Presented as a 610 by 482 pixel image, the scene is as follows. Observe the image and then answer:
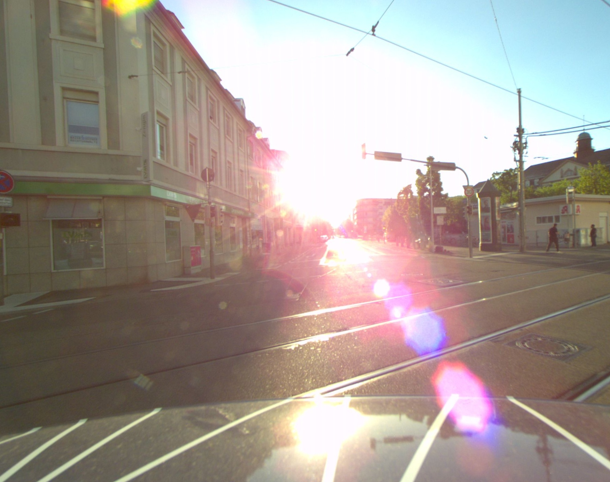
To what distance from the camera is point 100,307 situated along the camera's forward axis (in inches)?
381

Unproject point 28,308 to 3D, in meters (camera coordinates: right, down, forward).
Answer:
(-7.40, 1.84, 9.87)

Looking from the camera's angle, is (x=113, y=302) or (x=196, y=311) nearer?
(x=196, y=311)

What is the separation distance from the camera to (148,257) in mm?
12999

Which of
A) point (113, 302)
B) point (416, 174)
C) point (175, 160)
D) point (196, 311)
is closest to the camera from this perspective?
point (196, 311)

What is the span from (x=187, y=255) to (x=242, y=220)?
439 inches

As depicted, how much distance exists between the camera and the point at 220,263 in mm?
20450

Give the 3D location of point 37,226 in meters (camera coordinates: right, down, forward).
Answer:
(-8.70, -0.51, 11.88)

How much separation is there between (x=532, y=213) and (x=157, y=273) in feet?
91.1

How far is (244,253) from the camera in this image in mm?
26870

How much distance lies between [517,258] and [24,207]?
2289 centimetres

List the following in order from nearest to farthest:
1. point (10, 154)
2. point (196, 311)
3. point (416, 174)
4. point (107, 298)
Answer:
point (196, 311) < point (107, 298) < point (10, 154) < point (416, 174)

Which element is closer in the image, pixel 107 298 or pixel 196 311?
pixel 196 311

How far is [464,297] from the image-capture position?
7.65 meters

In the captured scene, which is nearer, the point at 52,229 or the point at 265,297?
the point at 265,297

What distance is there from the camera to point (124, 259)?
12637 millimetres

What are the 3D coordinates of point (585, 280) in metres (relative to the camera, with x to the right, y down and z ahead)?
(9.11, 1.27, 9.08)

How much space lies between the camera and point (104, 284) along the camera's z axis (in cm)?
1246

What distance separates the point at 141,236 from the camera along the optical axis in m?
12.8

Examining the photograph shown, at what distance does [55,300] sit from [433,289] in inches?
459

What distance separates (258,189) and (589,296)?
26621mm

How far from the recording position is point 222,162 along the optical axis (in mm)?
21567

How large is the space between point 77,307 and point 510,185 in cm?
4609
